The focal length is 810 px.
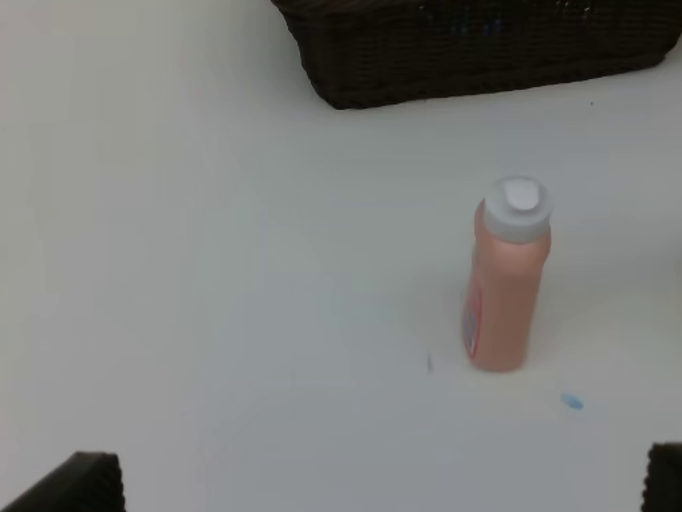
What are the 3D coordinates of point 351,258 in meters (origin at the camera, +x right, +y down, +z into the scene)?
(0.006, 0.001, 0.471)

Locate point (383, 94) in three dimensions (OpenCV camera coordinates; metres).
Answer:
(0.028, -0.105, 0.534)

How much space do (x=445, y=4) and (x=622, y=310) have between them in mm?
200

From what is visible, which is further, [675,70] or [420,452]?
[675,70]

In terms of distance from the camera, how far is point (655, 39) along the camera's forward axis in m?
0.530

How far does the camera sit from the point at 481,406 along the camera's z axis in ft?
1.342

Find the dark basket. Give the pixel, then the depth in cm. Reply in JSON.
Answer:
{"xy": [485, 44], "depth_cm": 50.9}

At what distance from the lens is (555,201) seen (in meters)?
0.491

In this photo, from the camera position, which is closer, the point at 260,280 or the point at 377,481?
the point at 377,481

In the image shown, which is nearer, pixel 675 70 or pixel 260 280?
pixel 260 280

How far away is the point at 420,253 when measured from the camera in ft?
1.544

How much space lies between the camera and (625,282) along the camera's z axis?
453 millimetres

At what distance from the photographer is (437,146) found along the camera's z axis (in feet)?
1.717

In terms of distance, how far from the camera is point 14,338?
1.463 feet

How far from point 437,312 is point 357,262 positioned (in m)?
0.057

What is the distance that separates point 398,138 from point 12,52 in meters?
0.287

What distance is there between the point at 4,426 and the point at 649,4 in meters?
0.439

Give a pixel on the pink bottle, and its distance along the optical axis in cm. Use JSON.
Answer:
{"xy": [511, 276], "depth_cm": 35.5}

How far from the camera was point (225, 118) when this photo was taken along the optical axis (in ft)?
1.791
